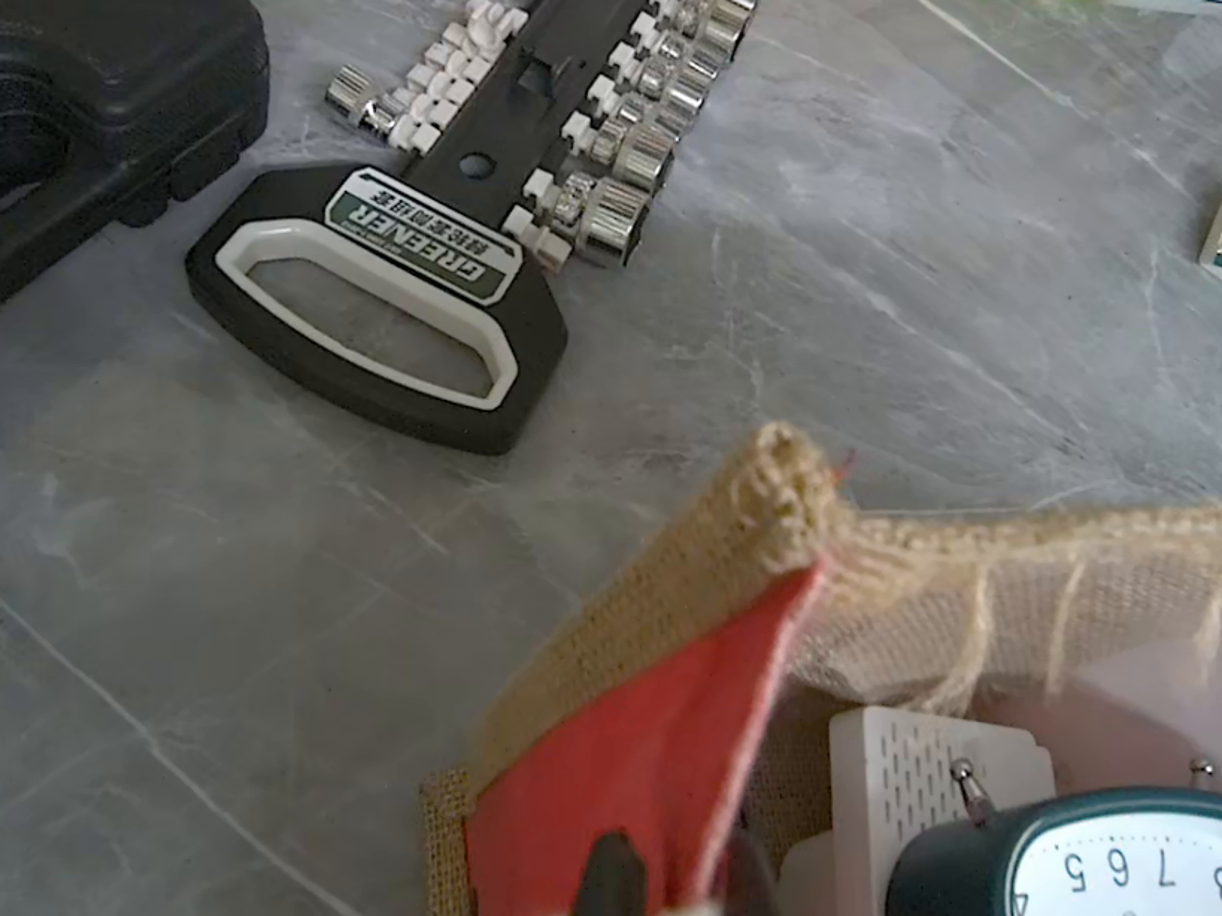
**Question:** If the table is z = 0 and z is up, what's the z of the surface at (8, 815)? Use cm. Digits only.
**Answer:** 0.0

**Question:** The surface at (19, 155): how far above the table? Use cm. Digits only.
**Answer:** 3.6

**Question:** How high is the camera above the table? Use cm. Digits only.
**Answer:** 32.8

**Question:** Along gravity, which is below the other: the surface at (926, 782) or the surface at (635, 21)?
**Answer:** surface at (635, 21)

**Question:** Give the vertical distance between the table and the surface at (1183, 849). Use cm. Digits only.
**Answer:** 11.7

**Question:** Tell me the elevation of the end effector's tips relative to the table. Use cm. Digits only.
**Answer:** 22.5

